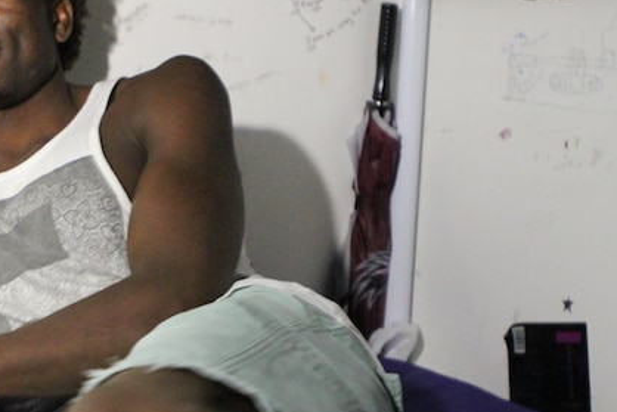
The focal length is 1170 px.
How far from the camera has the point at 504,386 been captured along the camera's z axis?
1.98m

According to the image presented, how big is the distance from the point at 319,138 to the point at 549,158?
0.43 metres

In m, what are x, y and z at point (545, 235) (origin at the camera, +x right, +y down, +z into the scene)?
(0.38, 0.05, 1.87)

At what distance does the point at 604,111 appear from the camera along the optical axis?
176cm

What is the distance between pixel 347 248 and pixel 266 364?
134cm

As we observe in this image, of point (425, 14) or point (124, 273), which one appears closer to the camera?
point (124, 273)

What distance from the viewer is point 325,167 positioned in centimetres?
211

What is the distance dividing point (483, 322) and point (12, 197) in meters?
0.89

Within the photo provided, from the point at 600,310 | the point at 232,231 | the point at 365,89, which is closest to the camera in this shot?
the point at 232,231

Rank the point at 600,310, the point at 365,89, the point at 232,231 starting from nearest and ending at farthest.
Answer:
the point at 232,231 < the point at 600,310 < the point at 365,89

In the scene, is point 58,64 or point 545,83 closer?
point 58,64

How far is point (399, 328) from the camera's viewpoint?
6.84 feet

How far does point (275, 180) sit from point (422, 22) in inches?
15.3

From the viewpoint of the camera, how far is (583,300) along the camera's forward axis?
1808mm

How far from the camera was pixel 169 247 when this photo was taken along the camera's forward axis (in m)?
1.30

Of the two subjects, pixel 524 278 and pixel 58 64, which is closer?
pixel 58 64

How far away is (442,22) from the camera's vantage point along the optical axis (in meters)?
2.07

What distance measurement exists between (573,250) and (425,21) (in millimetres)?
517

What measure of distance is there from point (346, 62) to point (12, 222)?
828 millimetres

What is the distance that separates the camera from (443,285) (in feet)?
6.80

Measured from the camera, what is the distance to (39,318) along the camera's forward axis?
1.41 metres

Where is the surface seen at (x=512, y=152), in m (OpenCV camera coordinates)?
(0.34, -0.09, 1.93)

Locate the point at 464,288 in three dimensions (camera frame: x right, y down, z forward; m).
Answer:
(0.27, 0.14, 2.03)
